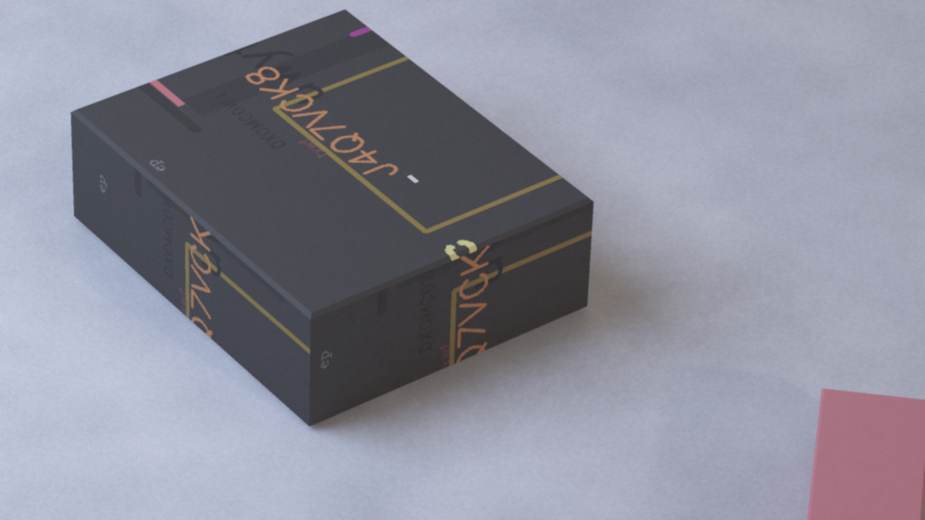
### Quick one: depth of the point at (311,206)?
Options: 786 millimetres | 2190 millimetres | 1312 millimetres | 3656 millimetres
786 millimetres

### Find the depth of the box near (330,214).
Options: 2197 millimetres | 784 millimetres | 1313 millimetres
784 millimetres

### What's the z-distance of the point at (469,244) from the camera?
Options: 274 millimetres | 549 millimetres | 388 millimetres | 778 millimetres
778 millimetres

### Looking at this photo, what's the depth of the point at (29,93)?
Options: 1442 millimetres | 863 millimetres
863 millimetres

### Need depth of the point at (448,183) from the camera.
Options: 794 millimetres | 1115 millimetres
794 millimetres

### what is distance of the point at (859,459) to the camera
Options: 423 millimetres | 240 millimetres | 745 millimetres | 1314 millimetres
745 millimetres

